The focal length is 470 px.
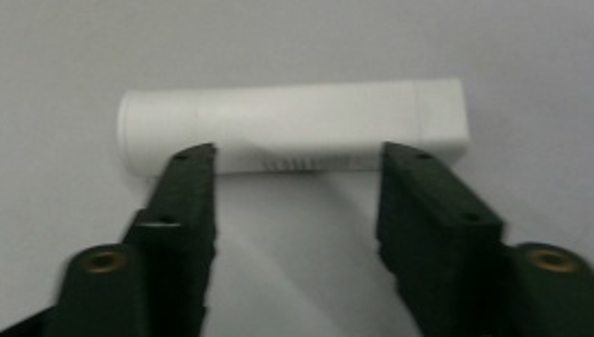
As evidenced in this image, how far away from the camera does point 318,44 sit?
0.514 feet

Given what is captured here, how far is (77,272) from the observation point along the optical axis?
0.208 ft

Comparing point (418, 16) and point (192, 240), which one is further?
point (418, 16)

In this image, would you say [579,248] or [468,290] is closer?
[468,290]

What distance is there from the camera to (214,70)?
155 millimetres

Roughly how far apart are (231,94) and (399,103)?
1.71 inches

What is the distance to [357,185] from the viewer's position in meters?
0.13

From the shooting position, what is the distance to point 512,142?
137mm

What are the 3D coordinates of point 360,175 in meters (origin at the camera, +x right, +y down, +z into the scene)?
(0.017, 0.002, 0.135)

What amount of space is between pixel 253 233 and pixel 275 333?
1.04 inches

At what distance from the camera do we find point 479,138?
0.453ft

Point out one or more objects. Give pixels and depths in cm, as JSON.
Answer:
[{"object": "tube", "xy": [294, 127], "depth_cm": 12.3}]

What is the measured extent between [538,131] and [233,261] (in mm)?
92

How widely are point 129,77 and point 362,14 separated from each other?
0.08 meters

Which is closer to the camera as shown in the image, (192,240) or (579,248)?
(192,240)

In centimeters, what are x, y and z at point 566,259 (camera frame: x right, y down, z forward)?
(3.8, 1.3, 7.0)

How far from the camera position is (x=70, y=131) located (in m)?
0.15

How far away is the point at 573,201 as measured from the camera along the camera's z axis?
129 millimetres
